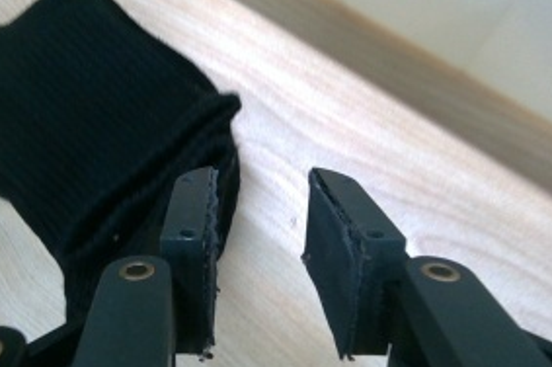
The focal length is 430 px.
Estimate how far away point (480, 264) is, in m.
0.147
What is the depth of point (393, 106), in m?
0.169
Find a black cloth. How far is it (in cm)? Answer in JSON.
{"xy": [69, 112], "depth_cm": 16.8}
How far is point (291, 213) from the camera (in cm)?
16.2
